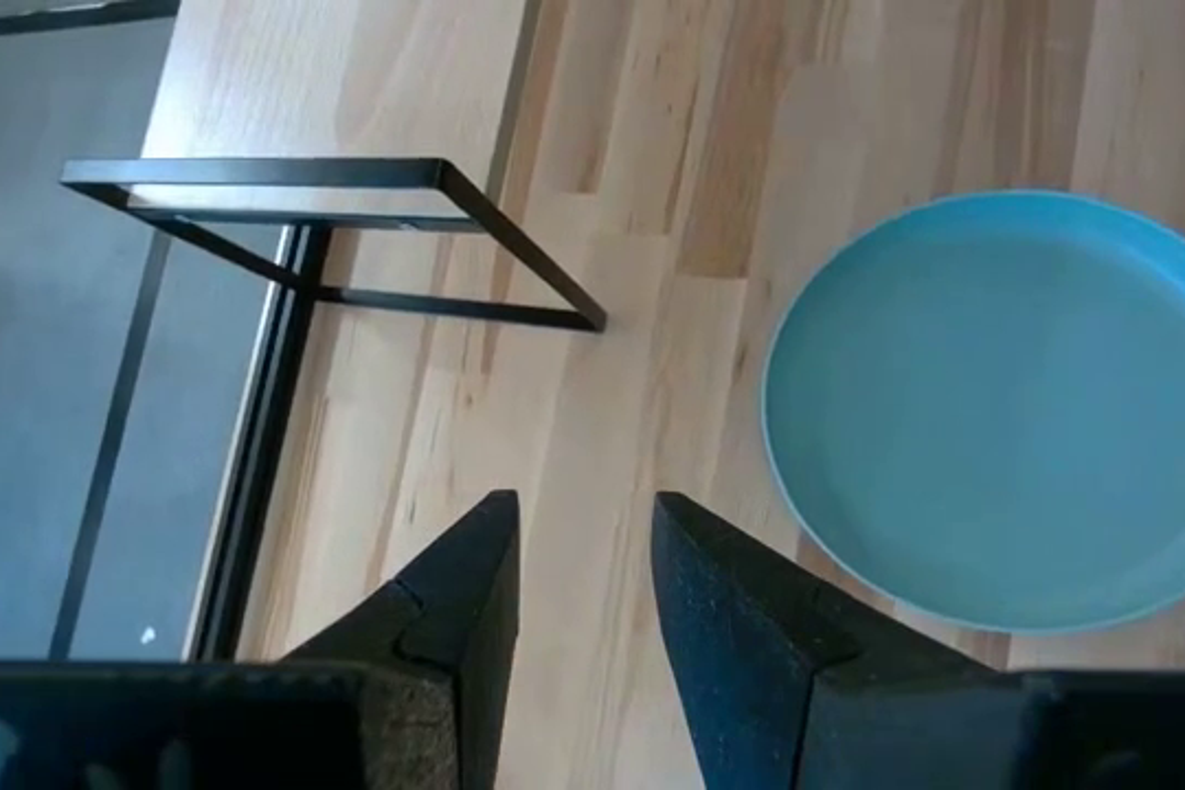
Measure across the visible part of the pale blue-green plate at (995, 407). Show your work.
True span ≈ 18.6 cm
Opposite edges: (994, 194), (994, 628)
Span in the image = 628 - 194 = 434 px
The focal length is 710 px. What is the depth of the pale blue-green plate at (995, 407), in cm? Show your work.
Depth = focal length · true span / span in the image = 710 · 18.6 / 434 = 30.4 cm
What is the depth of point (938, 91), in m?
0.344
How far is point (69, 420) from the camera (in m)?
1.890
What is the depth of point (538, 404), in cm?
40.1
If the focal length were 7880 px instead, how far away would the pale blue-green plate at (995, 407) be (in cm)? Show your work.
Depth = focal length · true span / span in the image = 7880 · 18.6 / 434 = 337.7 cm
